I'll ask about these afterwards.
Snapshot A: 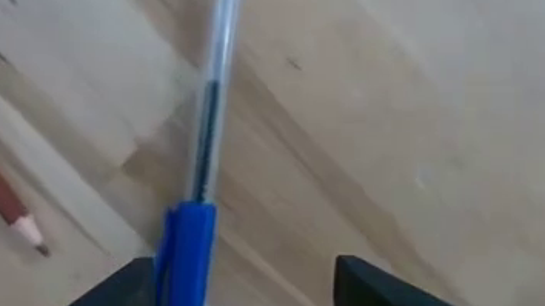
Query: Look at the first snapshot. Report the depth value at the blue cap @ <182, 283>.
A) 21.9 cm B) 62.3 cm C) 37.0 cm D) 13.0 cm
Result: D
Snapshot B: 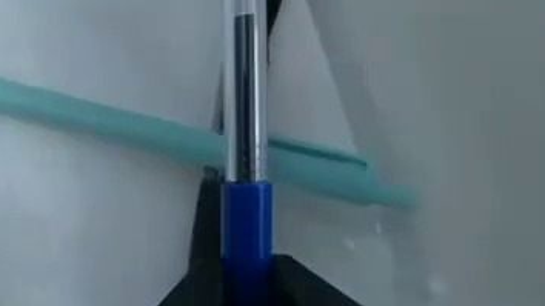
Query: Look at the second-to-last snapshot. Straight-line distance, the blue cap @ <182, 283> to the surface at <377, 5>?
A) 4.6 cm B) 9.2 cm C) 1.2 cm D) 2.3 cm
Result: B
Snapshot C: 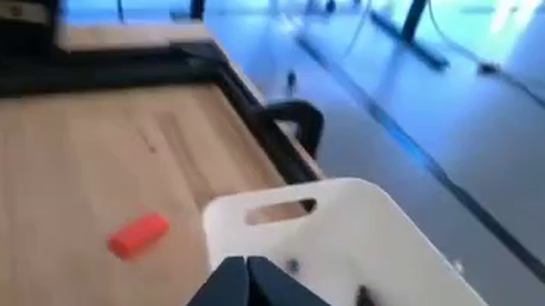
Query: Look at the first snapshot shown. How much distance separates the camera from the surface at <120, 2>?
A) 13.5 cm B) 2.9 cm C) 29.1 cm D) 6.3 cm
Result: A
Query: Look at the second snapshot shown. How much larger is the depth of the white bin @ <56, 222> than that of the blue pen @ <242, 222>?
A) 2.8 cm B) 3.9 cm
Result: B
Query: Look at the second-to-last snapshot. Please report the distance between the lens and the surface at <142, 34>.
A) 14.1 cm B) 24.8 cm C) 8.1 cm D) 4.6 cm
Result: A
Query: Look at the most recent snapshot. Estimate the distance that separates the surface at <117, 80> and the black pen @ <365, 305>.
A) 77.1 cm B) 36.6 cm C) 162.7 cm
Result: B
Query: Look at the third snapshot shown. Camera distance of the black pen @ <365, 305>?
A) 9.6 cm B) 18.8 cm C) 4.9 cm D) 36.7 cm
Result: D
